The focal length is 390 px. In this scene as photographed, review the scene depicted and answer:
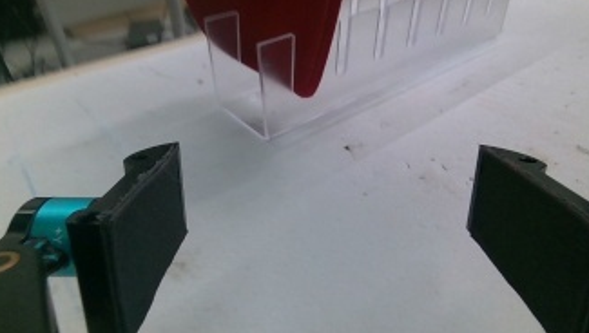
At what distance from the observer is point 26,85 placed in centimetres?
34.7

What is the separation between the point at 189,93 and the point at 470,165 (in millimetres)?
219

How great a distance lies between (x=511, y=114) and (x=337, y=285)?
0.20m

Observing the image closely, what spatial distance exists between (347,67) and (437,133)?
7.8 centimetres

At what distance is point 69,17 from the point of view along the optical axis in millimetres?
1599

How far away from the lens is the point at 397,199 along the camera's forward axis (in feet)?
0.71

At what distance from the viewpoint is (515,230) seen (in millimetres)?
87

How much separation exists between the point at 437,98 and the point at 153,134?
215 millimetres

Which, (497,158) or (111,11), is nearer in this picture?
(497,158)

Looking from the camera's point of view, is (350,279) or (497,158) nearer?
(497,158)

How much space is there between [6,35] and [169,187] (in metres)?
2.80

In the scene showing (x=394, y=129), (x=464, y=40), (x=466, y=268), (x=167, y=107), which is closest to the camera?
(x=466, y=268)

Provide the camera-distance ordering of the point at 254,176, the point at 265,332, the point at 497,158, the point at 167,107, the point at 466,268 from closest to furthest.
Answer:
the point at 497,158, the point at 265,332, the point at 466,268, the point at 254,176, the point at 167,107

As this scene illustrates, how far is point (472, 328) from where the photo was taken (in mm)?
160

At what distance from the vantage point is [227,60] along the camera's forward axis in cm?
29.3

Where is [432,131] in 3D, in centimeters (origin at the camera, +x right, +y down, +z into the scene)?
(9.4, -2.4, 27.0)

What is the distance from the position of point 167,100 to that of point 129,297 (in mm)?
262

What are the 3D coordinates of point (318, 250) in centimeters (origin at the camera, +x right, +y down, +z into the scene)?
(1.1, 4.0, 19.2)

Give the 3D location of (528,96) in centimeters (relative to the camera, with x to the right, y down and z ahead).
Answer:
(18.1, -5.4, 30.4)

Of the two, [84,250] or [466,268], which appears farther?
[466,268]

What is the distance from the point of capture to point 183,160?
0.25m

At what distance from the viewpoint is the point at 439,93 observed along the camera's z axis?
31.3cm

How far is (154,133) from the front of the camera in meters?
0.28
